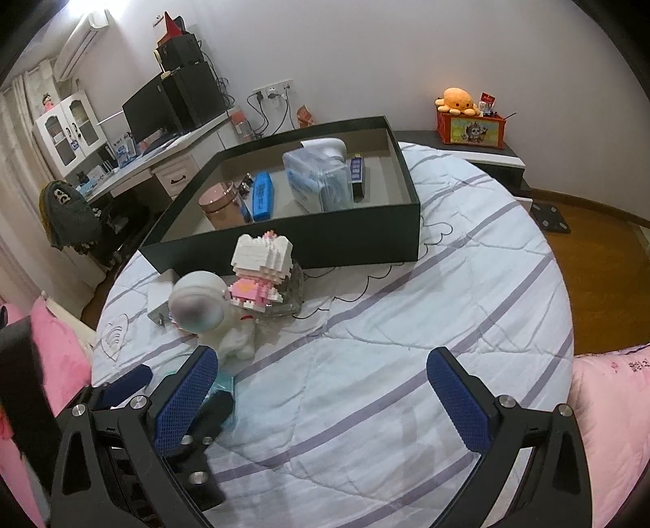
The offset in depth of the spot at pixel (479, 245) relative to the spot at pixel (466, 400) is 4 inches.
The depth of the spot at pixel (201, 112) is 38 inches.
Of the two, the spot at pixel (352, 205) and the spot at pixel (235, 338), the one nearest the camera is the spot at pixel (235, 338).
